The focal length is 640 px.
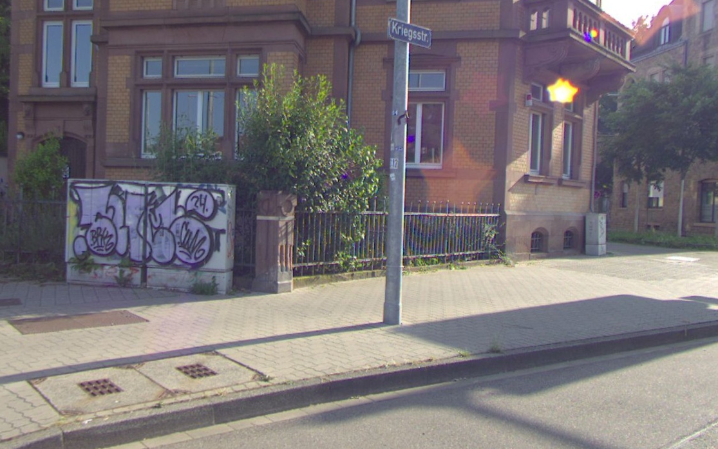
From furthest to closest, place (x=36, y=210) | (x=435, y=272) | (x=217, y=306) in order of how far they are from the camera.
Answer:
(x=435, y=272), (x=36, y=210), (x=217, y=306)

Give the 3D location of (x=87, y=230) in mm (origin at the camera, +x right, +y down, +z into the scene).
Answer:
(-3680, 86, 8281)

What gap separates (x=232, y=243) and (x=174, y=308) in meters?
2.54

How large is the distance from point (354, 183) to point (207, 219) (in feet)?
8.38

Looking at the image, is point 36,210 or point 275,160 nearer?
point 275,160

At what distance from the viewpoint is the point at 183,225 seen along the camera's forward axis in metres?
8.11

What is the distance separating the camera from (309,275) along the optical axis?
904 centimetres

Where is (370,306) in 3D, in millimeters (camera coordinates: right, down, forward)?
(123, 934, 7746)

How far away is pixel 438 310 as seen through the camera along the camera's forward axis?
307 inches

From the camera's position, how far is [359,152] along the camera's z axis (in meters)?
9.50

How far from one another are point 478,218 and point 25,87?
37.6ft

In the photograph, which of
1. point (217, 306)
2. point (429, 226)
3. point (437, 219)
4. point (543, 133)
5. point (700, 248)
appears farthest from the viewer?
point (700, 248)

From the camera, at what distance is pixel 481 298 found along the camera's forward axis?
8.74 meters

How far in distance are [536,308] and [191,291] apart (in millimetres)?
4331

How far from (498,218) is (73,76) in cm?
1239

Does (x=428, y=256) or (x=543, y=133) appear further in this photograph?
(x=543, y=133)

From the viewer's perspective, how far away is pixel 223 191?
26.6 feet

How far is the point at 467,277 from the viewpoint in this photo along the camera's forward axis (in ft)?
35.0

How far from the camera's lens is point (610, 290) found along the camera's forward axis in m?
10.2

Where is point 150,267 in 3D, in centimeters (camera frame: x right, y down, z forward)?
(-278, 56, 827)

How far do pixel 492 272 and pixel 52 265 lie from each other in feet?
23.8

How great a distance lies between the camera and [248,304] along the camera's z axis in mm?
7369

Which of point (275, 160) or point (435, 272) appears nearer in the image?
point (275, 160)
